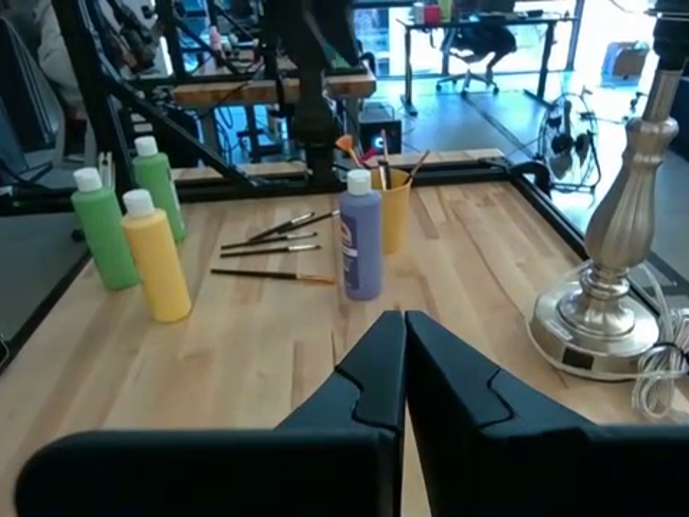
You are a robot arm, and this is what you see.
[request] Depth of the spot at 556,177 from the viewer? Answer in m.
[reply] approximately 2.630 metres
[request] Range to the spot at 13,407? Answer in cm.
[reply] approximately 48.2 centimetres
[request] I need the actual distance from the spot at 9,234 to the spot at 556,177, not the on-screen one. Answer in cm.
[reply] approximately 308.3 centimetres
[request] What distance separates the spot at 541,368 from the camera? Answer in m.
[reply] approximately 0.479 metres
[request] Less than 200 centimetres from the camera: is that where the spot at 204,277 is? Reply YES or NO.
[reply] YES
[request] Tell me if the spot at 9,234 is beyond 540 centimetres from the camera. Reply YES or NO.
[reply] NO
